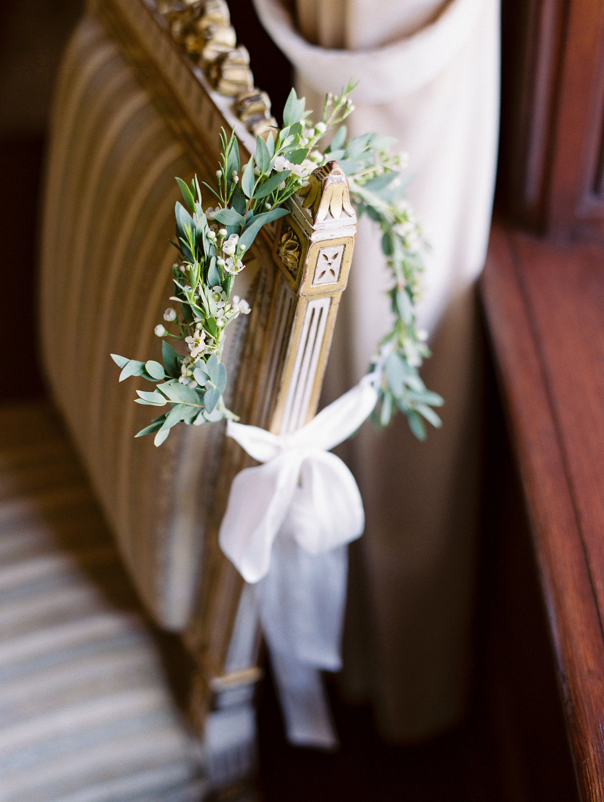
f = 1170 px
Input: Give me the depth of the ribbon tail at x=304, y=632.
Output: 1238 mm
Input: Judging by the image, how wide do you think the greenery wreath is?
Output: 272 mm
